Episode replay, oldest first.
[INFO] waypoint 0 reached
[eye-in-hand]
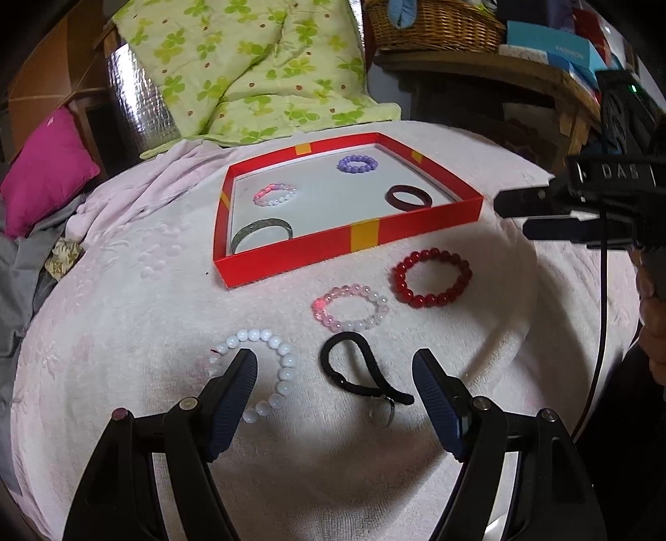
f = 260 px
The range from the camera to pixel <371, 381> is 146 millimetres.
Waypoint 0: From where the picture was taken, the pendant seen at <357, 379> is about 148 millimetres away.
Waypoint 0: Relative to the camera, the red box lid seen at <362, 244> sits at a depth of 217 millimetres.
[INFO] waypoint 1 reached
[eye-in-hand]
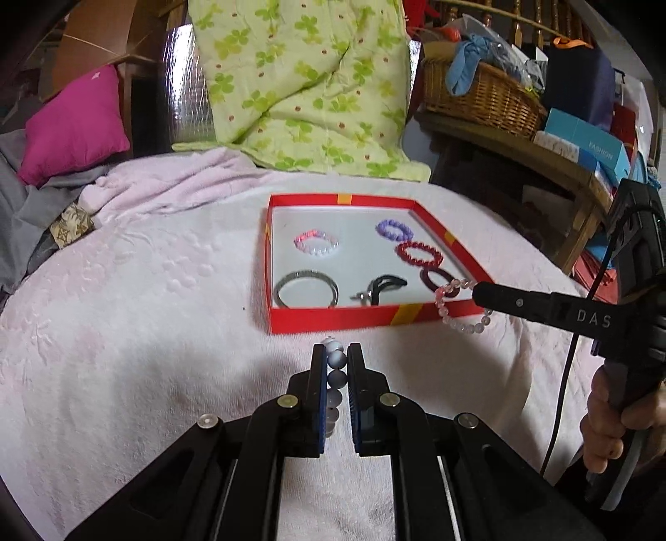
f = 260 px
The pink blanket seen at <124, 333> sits 189 millimetres from the camera.
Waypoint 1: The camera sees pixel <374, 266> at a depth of 310 millimetres.
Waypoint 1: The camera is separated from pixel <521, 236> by 544 millimetres.
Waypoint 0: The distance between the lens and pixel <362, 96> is 760 millimetres.
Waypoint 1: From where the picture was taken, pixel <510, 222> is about 817 millimetres away.
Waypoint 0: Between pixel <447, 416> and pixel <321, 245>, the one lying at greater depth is pixel <321, 245>.
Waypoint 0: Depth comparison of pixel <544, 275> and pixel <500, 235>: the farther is pixel <500, 235>.
